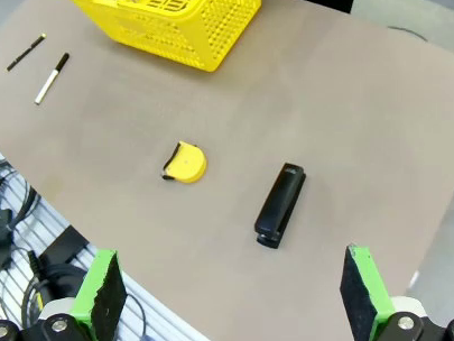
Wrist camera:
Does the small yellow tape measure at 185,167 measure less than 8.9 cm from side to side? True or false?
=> true
